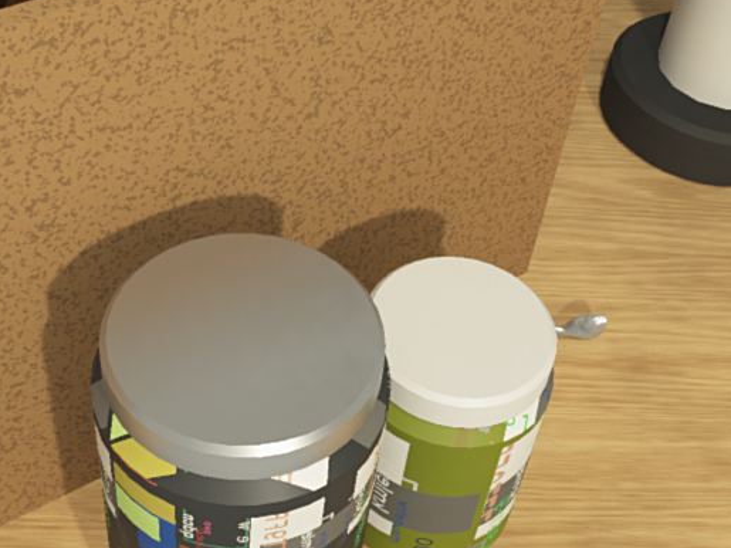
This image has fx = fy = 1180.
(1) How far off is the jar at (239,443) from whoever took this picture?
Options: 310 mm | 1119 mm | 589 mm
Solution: 310 mm
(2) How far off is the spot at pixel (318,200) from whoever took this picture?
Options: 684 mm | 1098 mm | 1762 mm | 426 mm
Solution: 426 mm
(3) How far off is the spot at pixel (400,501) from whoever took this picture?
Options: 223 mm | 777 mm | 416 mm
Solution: 416 mm
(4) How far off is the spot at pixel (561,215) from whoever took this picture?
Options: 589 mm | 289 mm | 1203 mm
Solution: 589 mm
